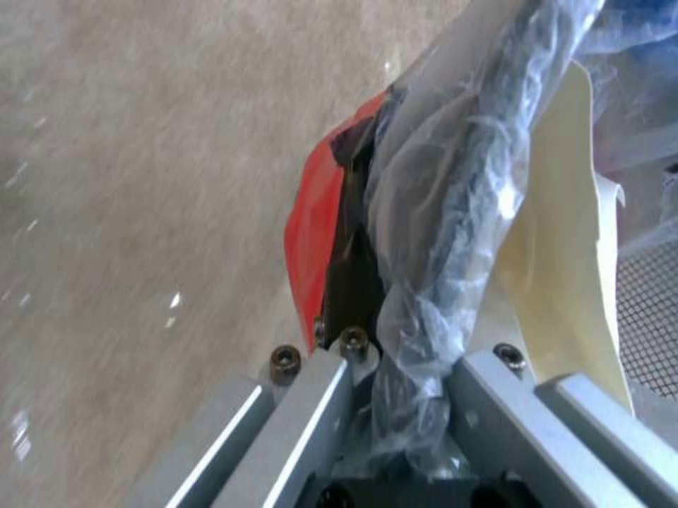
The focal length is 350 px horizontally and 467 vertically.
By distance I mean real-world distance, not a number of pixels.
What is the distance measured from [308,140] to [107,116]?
0.246 m

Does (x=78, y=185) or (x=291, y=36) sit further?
(x=291, y=36)

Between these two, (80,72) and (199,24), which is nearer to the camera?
(80,72)

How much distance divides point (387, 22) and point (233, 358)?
0.520 m

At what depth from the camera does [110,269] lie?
361 millimetres

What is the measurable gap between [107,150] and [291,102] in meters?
0.234

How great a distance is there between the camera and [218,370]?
393mm

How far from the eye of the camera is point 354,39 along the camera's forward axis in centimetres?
58.0

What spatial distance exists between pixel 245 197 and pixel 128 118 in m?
0.142

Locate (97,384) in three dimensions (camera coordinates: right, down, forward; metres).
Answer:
(-0.241, 0.099, 0.342)

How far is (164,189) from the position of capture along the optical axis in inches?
15.43

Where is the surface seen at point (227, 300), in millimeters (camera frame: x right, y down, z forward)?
(-132, 43, 412)

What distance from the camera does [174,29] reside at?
0.407 metres

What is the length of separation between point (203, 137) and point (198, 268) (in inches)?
4.76

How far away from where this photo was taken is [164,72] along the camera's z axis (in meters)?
0.398

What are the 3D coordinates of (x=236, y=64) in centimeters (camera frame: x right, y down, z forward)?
(-13.3, -18.6, 45.1)

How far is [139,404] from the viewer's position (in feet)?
1.164

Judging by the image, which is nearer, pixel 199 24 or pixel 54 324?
pixel 54 324

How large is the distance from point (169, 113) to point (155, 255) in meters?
0.125

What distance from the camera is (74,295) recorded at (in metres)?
0.344

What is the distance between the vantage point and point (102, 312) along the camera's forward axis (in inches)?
13.90
